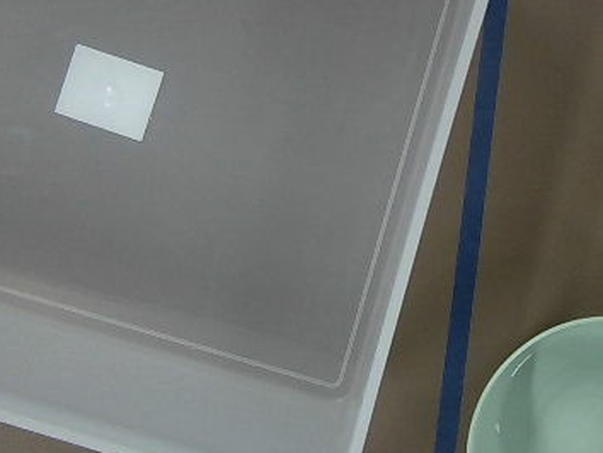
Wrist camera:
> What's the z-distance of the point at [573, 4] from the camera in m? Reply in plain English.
It's roughly 0.354 metres from the lens.
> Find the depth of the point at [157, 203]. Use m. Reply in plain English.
Roughly 0.390 metres.
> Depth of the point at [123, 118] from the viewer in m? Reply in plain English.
I'd estimate 0.390 metres.
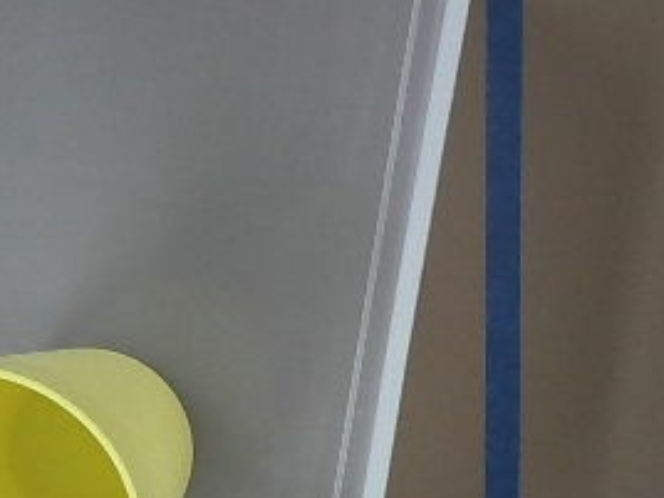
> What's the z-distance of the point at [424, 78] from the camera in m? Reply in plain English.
It's roughly 0.316 metres from the lens.
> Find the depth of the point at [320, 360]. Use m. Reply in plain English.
Roughly 0.327 metres.
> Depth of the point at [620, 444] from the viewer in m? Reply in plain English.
I'd estimate 0.317 metres.
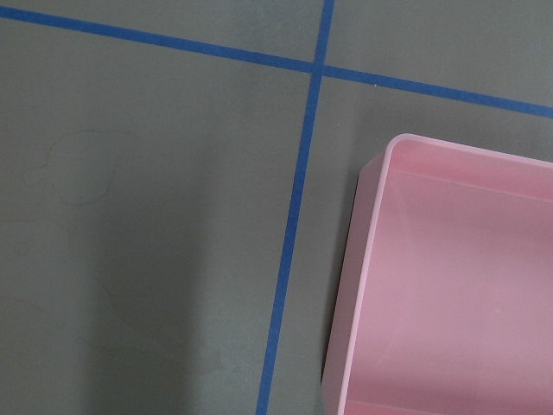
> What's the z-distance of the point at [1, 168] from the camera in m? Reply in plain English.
It's roughly 0.358 metres from the lens.
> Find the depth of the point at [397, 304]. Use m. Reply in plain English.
Roughly 0.376 metres.
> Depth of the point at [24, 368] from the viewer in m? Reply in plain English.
I'd estimate 0.360 metres.
